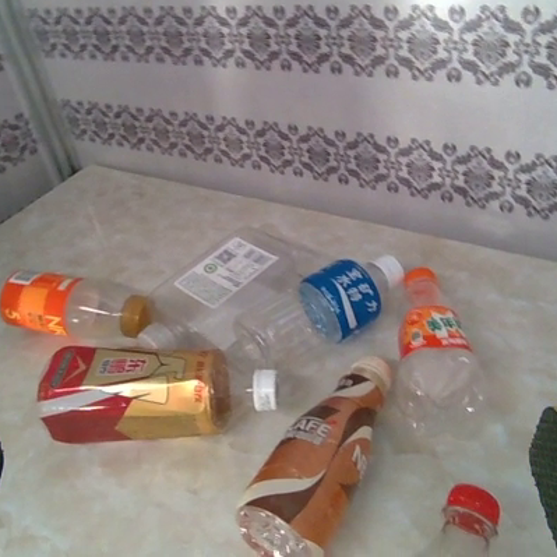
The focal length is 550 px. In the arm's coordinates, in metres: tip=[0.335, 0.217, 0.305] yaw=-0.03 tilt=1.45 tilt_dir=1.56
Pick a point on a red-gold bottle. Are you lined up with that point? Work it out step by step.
Red-gold bottle: at (131, 392)
Where the gripper would land if lowered straight down: below the picture
Gap right in the picture ≈ -0.134 m
Gap up in the picture ≈ 0.214 m
Picture right, in the arm's axes = (cos(yaw), sin(yaw)) = (cos(-0.03), sin(-0.03)) = (1.000, -0.030)
Picture up, in the arm's axes = (-sin(yaw), cos(yaw)) = (0.030, 1.000)
Move = gap right × picture right + gap up × picture up = -0.134 × (1.000, -0.030) + 0.214 × (0.030, 1.000) = (-0.128, 0.218) m
New position = tip + move = (0.335, 0.217) + (-0.128, 0.218) = (0.207, 0.435) m
Distance to move = √((-0.128)² + 0.218²) = 0.253 m
Lined up (within 0.02 m)? 0.253 ≥ 0.02, so no
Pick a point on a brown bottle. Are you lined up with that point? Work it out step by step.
Brown bottle: at (313, 466)
Where the gripper would land if lowered straight down: below the picture
Gap right in the picture ≈ -0.005 m
Gap up in the picture ≈ 0.144 m
Picture right, in the arm's axes = (cos(yaw), sin(yaw)) = (cos(-0.03), sin(-0.03)) = (1.000, -0.030)
Picture up, in the arm's axes = (-sin(yaw), cos(yaw)) = (0.030, 1.000)
Move = gap right × picture right + gap up × picture up = -0.005 × (1.000, -0.030) + 0.144 × (0.030, 1.000) = (-0.001, 0.144) m
New position = tip + move = (0.335, 0.217) + (-0.001, 0.144) = (0.334, 0.361) m
Distance to move = √((-0.001)² + 0.144²) = 0.144 m
Lined up (within 0.02 m)? 0.144 ≥ 0.02, so no
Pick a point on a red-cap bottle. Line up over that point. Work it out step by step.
Red-cap bottle: at (469, 511)
Where the gripper would land if lowered straight down: below the picture
Gap right in the picture ≈ 0.083 m
Gap up in the picture ≈ 0.118 m
Picture right, in the arm's axes = (cos(yaw), sin(yaw)) = (cos(-0.03), sin(-0.03)) = (1.000, -0.030)
Picture up, in the arm's axes = (-sin(yaw), cos(yaw)) = (0.030, 1.000)
Move = gap right × picture right + gap up × picture up = 0.083 × (1.000, -0.030) + 0.118 × (0.030, 1.000) = (0.087, 0.116) m
New position = tip + move = (0.335, 0.217) + (0.087, 0.116) = (0.422, 0.333) m
Distance to move = √(0.087² + 0.116²) = 0.145 m
Lined up already (within 0.02 m)? 0.145 ≥ 0.02, so no
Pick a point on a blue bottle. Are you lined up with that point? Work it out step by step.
Blue bottle: at (348, 299)
Where the gripper would land if lowered straight down: below the picture
Gap right in the picture ≈ 0.035 m
Gap up in the picture ≈ 0.294 m
Picture right, in the arm's axes = (cos(yaw), sin(yaw)) = (cos(-0.03), sin(-0.03)) = (1.000, -0.030)
Picture up, in the arm's axes = (-sin(yaw), cos(yaw)) = (0.030, 1.000)
Move = gap right × picture right + gap up × picture up = 0.035 × (1.000, -0.030) + 0.294 × (0.030, 1.000) = (0.044, 0.293) m
New position = tip + move = (0.335, 0.217) + (0.044, 0.293) = (0.379, 0.510) m
Distance to move = √(0.044² + 0.293²) = 0.296 m
Lined up (within 0.02 m)? 0.296 ≥ 0.02, so no
